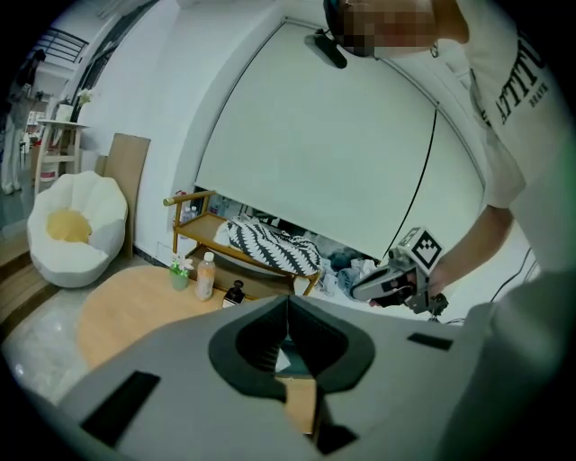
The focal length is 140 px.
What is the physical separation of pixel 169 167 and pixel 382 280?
3.870 feet

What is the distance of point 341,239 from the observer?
1089 mm

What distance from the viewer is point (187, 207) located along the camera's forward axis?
0.823 m

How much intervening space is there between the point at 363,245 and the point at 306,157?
0.874m

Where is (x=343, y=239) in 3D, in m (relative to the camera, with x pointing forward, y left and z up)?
(1.090, -0.462, -0.085)

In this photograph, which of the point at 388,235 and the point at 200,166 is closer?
the point at 200,166

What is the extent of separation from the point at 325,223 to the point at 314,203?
0.187 metres

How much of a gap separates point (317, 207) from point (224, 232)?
68.0cm

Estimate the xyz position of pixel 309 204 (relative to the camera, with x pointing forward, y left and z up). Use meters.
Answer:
(0.996, -0.156, 0.187)

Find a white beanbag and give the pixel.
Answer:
(77, 225)

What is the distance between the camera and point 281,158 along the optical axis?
2.934 ft

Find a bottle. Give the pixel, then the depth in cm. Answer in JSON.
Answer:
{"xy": [207, 275], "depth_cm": 42.1}

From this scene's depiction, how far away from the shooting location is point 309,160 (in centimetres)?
90.2

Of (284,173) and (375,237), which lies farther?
(375,237)

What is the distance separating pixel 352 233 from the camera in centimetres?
107.7

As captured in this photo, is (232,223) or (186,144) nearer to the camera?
(232,223)

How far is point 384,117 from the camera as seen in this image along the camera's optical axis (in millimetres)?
787

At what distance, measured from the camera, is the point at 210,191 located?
70.9 cm

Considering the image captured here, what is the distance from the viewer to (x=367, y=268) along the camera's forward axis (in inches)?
44.09
